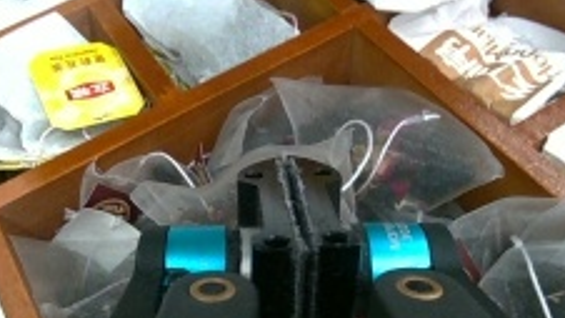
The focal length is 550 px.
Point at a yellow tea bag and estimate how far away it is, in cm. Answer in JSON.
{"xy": [78, 73], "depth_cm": 16.6}
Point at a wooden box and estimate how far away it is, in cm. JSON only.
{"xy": [343, 48], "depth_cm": 16.7}
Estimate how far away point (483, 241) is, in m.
0.126
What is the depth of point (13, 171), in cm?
15.3
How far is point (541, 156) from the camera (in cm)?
13.6
